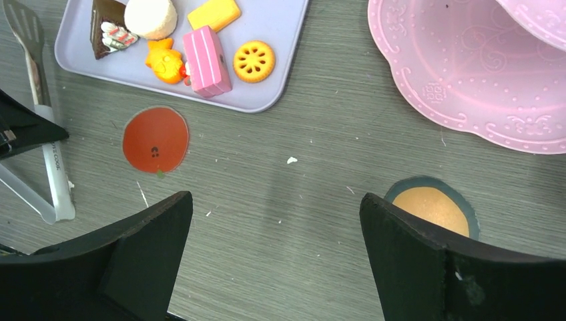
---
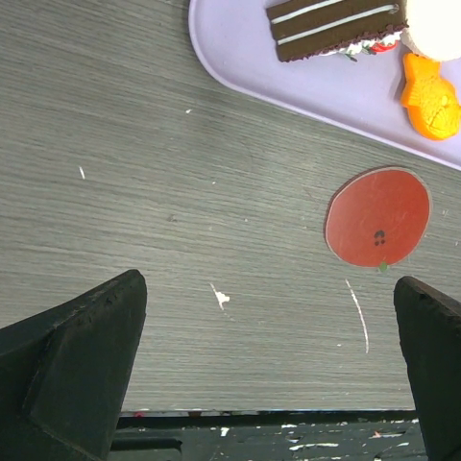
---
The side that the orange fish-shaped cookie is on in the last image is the right.
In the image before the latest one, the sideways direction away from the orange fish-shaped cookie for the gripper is right.
